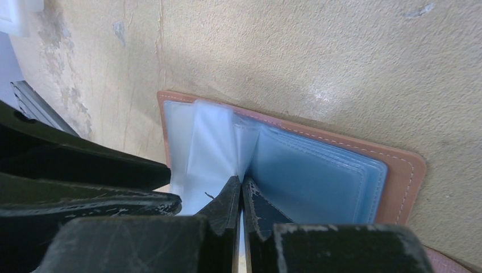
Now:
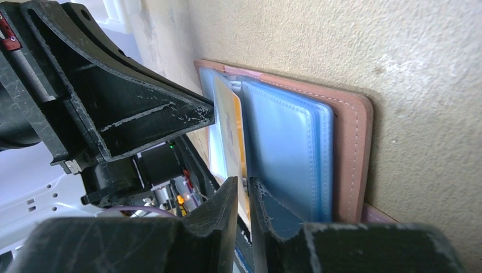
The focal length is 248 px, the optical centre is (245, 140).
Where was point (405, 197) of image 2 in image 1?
[450, 237]
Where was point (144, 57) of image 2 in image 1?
[28, 63]
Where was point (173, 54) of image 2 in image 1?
[106, 73]
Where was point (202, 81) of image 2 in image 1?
[166, 114]
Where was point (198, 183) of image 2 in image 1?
hidden
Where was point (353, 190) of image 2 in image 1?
hidden
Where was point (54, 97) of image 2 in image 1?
out of view
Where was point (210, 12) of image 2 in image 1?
[206, 47]
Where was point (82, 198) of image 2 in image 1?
out of view
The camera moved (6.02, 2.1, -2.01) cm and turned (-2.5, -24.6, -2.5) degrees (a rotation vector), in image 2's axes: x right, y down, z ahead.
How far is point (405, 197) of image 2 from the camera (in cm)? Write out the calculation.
In image 1: (450, 237)
Lens distortion: small
With the camera's turn undone = (450, 237) rotated by (2.5, 24.6, 2.5) degrees = (734, 309)
Parallax in x = 734 - 405 = 329 px
Pixels from centre = 734 - 245 = 489 px
Depth = (focal length * move right - pixels from centre * move ahead) / parallax = (248 * 6.02 - 489 * (-2.01)) / 329 = (1492.96 - (-982.89)) / 329 = 2475.85 / 329 = 7.5 cm
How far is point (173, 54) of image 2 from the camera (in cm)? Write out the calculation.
In image 1: (106, 73)
Lens distortion: small
With the camera's turn undone = (106, 73) rotated by (2.5, 24.6, 2.5) degrees = (227, 67)
Parallax in x = 227 - 173 = 54 px
Pixels from centre = 227 - 245 = -18 px
Depth = (focal length * move right - pixels from centre * move ahead) / parallax = (248 * 6.02 - (-18) * (-2.01)) / 54 = (1492.96 - 36.18) / 54 = 1456.78 / 54 = 27.0 cm
